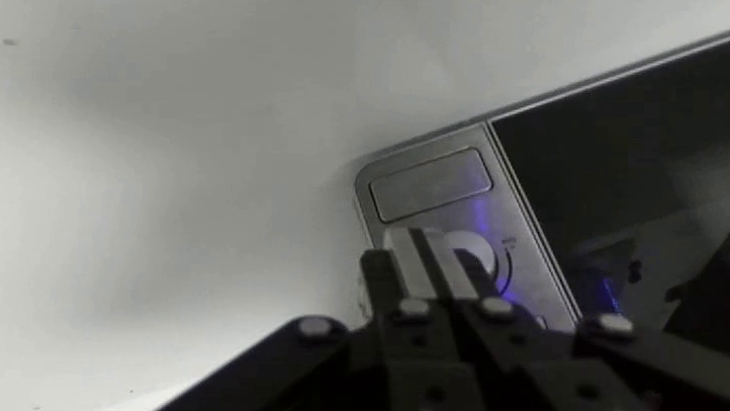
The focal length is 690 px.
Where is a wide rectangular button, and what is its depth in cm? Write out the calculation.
Location: (433, 183)
Endpoints: (374, 203), (485, 167)
Size in pixels = sqrt((485 - 374)^2 + (203 - 167)^2) = 117 px
Physical size ≈ 5.9 cm
Distance from the camera = focal length * physical size / size in pixels = 690 * 5.9 / 117 = 34.8 cm
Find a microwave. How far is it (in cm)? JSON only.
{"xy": [703, 161], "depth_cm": 33.3}
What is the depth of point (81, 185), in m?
0.357
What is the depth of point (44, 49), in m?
0.275
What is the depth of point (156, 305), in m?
0.497
